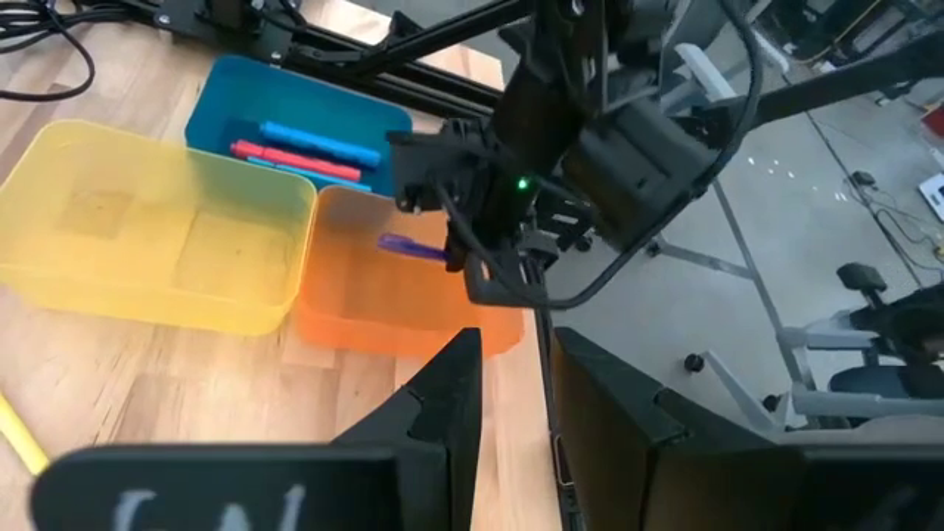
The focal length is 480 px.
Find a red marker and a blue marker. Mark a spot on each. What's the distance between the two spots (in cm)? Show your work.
Red marker: at (257, 149), depth ≈ 45.7 cm
Blue marker: at (345, 152), depth ≈ 49.3 cm
Difference across the image ≈ 7.6 cm
Depth difference = 49.3 - 45.7 = 3.6 cm
Distance = √(difference across the image² + depth difference²) = √(7.6² + 3.6²) = 8.4 cm
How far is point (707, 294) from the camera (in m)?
2.110
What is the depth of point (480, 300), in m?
0.321
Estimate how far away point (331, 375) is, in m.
0.388
